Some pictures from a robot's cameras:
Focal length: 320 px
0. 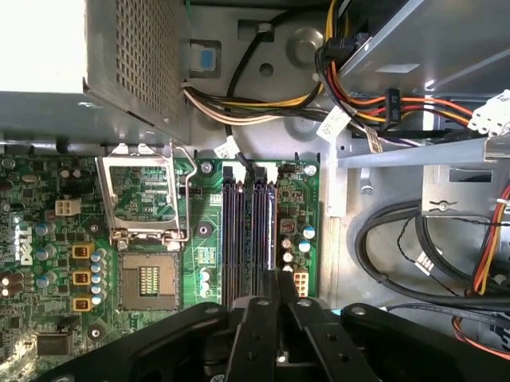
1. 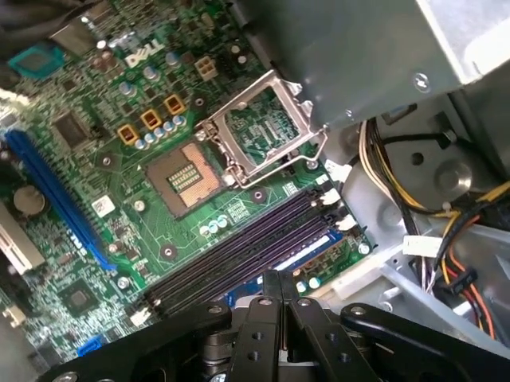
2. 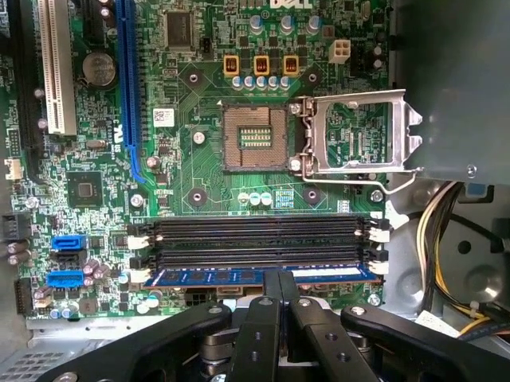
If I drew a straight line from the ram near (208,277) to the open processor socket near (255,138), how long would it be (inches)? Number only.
4
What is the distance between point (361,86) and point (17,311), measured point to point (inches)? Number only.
11
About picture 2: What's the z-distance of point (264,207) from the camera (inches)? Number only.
8
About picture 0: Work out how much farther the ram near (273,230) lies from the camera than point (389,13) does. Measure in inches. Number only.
3
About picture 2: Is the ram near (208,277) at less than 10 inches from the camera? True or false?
true
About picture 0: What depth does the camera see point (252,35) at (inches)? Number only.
9
